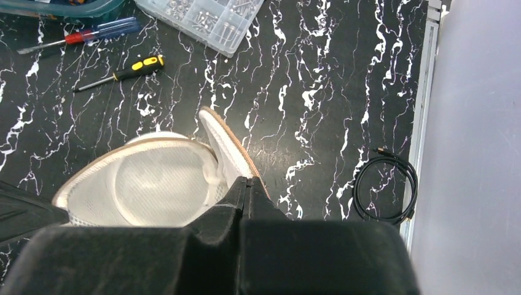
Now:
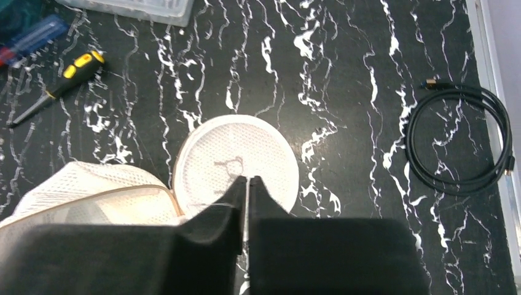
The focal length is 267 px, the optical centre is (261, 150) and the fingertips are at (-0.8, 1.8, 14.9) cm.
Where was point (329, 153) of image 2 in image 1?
[304, 178]
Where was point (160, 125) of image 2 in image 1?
[192, 124]
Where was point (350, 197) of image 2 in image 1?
[310, 210]
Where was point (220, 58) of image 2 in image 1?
[249, 89]
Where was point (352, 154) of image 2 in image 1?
[319, 182]
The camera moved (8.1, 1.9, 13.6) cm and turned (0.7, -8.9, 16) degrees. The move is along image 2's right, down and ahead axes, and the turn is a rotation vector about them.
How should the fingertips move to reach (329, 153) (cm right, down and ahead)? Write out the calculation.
Match in image 1: (304, 178)
Lens distortion: small
With the camera's turn undone = (304, 178) rotated by (-0.7, 8.9, -16) degrees = (354, 163)
Parallax in x = 354 - 329 = 25 px
Pixels from centre = 354 - 261 = 93 px
Depth = (focal length * move right - pixels from centre * move ahead) / parallax = (267 * 8.1 - 93 * 13.6) / 25 = (2162.7 - 1264.8) / 25 = 897.9 / 25 = 35.9 cm
Right of the camera = (x - centre x) * depth / focal length = (329 - 261) * 35.9 / 267 = 9.1 cm
Down from the camera = (y - centre y) * depth / focal length = (153 - 150) * 35.9 / 267 = 0.4 cm
Offset = (right, down, depth) - fingertips = (9.1, 0.4, 35.9) - (-0.8, 1.8, 14.9) = (9.9, -1.4, 21.0) cm
Would the fingertips close on that exact spot? no
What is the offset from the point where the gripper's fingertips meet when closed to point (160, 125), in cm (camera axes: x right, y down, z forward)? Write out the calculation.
Match in image 1: (192, 124)
Lens distortion: small
With the camera's turn undone = (192, 124) rotated by (-0.7, 8.9, -16) degrees = (231, 142)
Parallax in x = 231 - 160 = 71 px
Pixels from centre = 231 - 261 = -30 px
Depth = (focal length * move right - pixels from centre * move ahead) / parallax = (267 * 8.1 - (-30) * 13.6) / 71 = (2162.7 - (-408)) / 71 = 2570.7 / 71 = 36.2 cm
Right of the camera = (x - centre x) * depth / focal length = (160 - 261) * 36.2 / 267 = -13.7 cm
Down from the camera = (y - centre y) * depth / focal length = (125 - 150) * 36.2 / 267 = -3.4 cm
Offset = (right, down, depth) - fingertips = (-13.7, -3.4, 36.2) - (-0.8, 1.8, 14.9) = (-12.9, -5.2, 21.3) cm
Would the fingertips close on that exact spot? no
